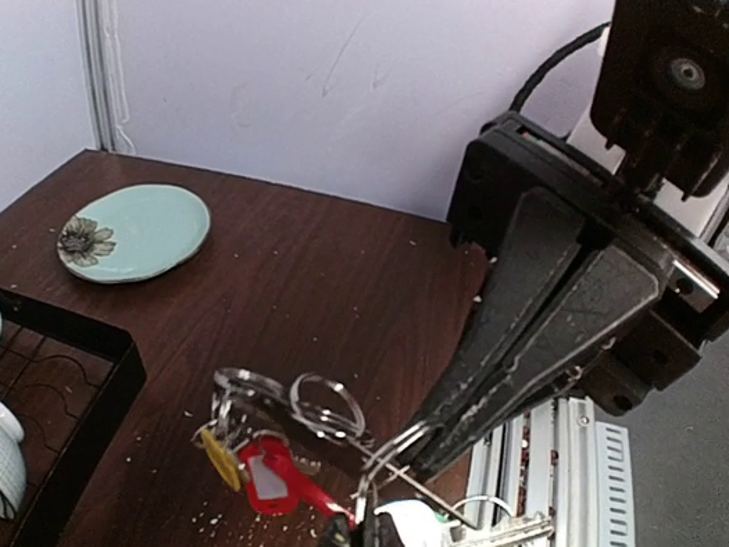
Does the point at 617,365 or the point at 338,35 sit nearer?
the point at 617,365

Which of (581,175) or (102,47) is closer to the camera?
(581,175)

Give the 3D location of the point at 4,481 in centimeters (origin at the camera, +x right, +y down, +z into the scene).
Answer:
(-23.9, 13.6, 22.5)

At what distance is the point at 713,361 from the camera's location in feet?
1.62

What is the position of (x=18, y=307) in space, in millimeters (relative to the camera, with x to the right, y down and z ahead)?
(-333, 30, 365)

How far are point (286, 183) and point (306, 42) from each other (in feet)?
0.78

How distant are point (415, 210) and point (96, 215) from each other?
0.47 meters

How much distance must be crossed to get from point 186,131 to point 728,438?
35.32 inches

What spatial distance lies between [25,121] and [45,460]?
0.54m

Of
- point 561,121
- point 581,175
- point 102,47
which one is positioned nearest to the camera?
point 581,175

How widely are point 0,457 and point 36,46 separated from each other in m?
0.61

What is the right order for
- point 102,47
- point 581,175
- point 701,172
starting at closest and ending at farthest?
point 701,172
point 581,175
point 102,47

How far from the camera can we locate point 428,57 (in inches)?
22.52

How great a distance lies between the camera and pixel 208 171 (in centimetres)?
68.1

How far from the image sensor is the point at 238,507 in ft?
1.04

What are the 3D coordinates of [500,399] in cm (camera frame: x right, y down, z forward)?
(3.2, 2.9, 10.2)

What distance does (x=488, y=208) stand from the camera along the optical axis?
0.15 m

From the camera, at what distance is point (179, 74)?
0.66m

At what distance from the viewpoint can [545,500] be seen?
347mm

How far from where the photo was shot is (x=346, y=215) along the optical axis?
631 mm

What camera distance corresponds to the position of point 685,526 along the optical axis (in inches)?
12.68

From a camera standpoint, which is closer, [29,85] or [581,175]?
[581,175]

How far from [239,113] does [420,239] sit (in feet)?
1.14
